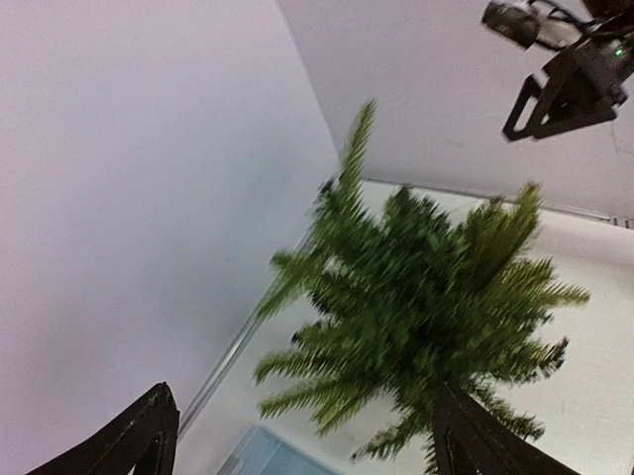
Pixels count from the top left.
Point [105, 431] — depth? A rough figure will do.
6 centimetres or so.

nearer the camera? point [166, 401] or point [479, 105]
Pretty sure it's point [166, 401].

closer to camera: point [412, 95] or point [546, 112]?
Point [546, 112], I think.

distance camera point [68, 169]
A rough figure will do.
Estimated at 36 centimetres.

